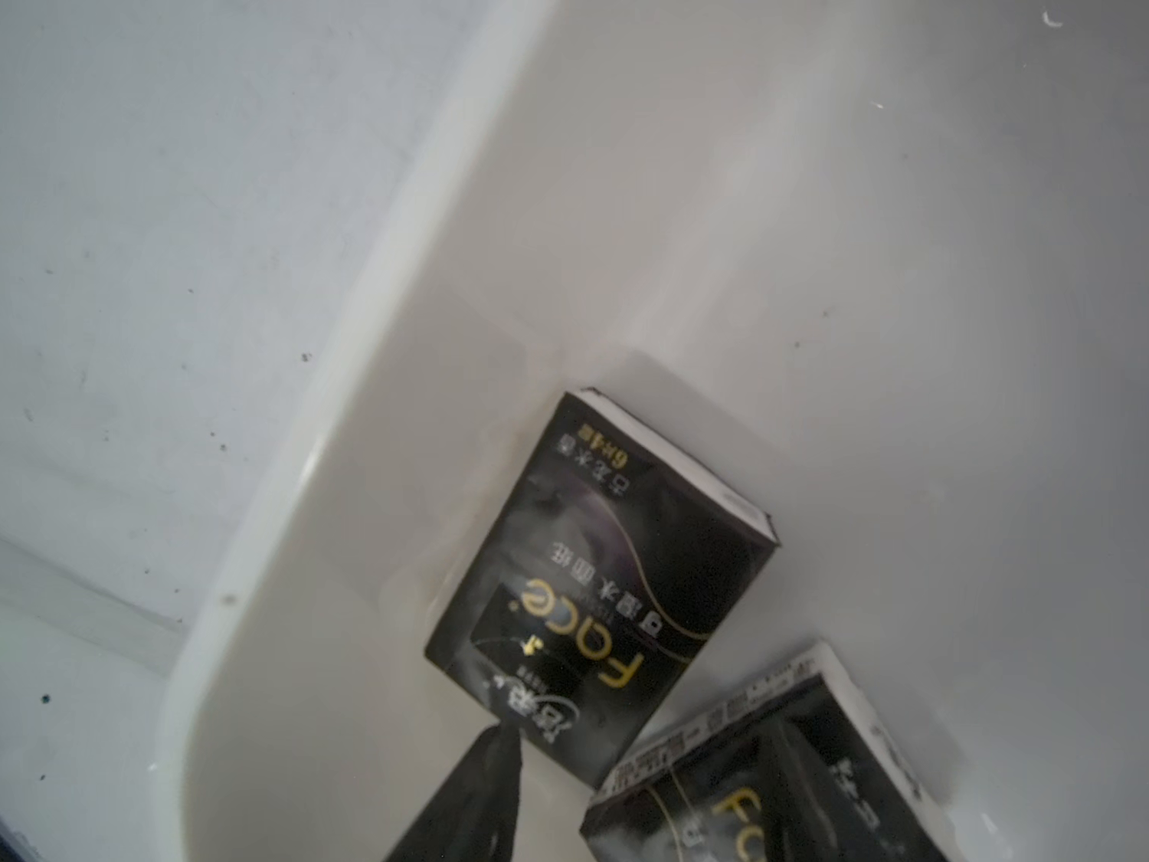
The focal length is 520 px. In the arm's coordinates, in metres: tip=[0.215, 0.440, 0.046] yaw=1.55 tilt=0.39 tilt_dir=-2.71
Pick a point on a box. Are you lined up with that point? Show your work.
Box: pixel (621, 557)
Spot straight below the gripper: (651, 736)
Gap right in the picture ≈ -0.006 m
Gap up in the picture ≈ 0.034 m
Picture right, in the arm's axes = (cos(yaw), sin(yaw)) = (cos(1.55), sin(1.55)) = (0.021, 1.000)
Picture up, in the arm's axes = (-sin(yaw), cos(yaw)) = (-1.000, 0.021)
Move = gap right × picture right + gap up × picture up = -0.006 × (0.021, 1.000) + 0.034 × (-1.000, 0.021) = (-0.034, -0.005) m
New position = tip + move = (0.215, 0.440) + (-0.034, -0.005) = (0.181, 0.435) m
Length of the move = √((-0.034)² + (-0.005)²) = 0.034 m
Lined up (within 0.02 m)? 0.034 ≥ 0.02, so no
